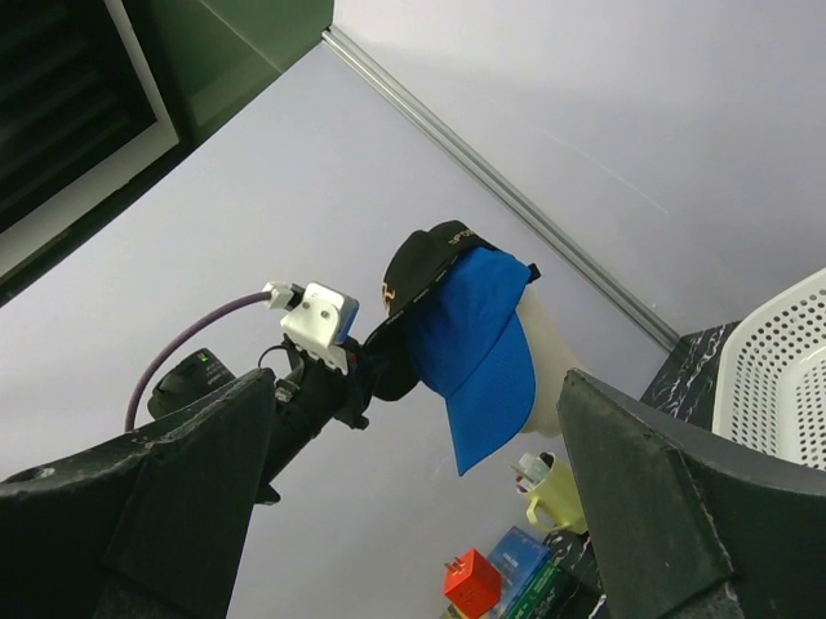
<question>If you rotated this photo by 180 degrees, would the hat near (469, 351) be the higher of the two, compared with the black cap near (429, 254)?</question>
<answer>yes</answer>
<question>Viewed upside down, would the hat look higher in the photo than the black cap near (429, 254)?</question>
<answer>yes</answer>
